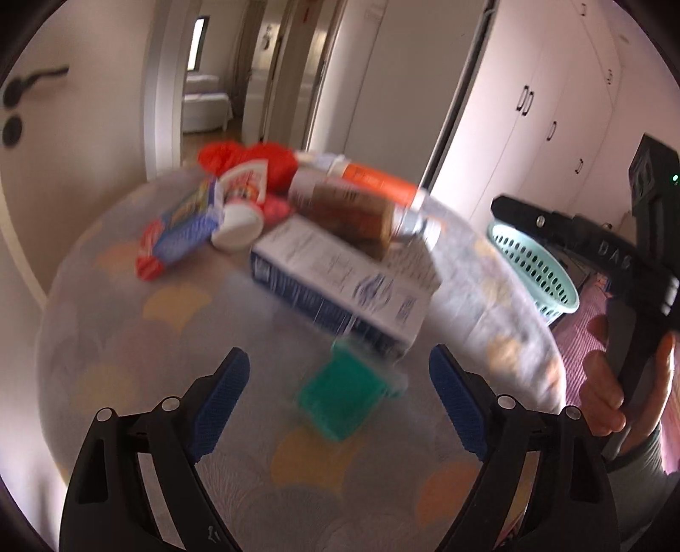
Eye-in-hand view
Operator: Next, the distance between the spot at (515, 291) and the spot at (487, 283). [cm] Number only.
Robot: 5.3
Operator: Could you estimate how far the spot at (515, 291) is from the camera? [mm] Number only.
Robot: 295
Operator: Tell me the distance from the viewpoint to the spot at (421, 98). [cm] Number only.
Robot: 70.1
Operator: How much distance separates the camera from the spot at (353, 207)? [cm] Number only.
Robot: 24.1
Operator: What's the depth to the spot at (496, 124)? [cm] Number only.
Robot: 68.0
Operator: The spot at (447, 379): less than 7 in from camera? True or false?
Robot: True.
